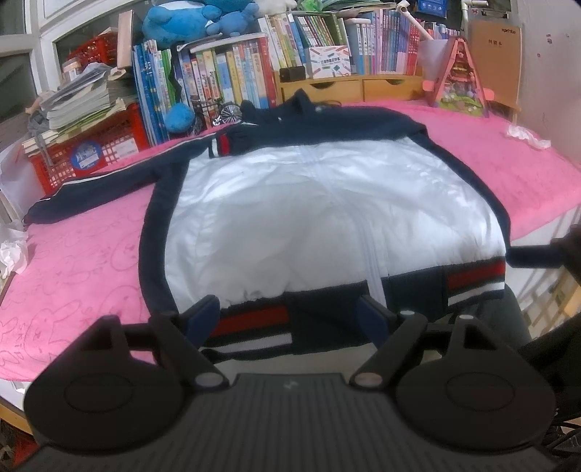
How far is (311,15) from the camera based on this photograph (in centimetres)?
57.8

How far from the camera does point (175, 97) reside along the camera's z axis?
57.1cm

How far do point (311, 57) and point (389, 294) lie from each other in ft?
2.141

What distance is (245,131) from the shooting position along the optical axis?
479mm

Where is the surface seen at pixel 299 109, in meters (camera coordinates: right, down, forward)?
(0.023, -0.287, 0.575)

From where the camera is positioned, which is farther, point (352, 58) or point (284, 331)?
point (352, 58)

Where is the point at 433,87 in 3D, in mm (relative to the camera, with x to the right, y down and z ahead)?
(404, -414, 599)

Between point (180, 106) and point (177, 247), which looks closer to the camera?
point (177, 247)

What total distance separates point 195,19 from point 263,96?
291 millimetres

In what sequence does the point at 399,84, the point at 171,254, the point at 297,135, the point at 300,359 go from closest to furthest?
1. the point at 300,359
2. the point at 171,254
3. the point at 297,135
4. the point at 399,84

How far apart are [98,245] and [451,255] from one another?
417 mm

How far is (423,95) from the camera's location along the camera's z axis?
69.3 centimetres

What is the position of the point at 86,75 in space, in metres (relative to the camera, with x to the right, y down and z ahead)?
(-0.458, -0.360, 0.401)

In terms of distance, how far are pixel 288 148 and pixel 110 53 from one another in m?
0.539

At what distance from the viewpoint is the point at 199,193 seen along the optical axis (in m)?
0.345

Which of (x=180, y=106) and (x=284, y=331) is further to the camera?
(x=180, y=106)

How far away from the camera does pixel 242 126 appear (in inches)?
20.06

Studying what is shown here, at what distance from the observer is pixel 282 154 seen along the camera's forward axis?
1.352ft

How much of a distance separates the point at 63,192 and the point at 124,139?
0.674ft

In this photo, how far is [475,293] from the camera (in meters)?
0.218

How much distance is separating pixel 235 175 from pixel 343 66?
0.511 metres

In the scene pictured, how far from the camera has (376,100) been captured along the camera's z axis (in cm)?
68.9

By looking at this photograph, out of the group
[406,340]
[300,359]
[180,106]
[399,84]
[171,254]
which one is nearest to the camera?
[406,340]
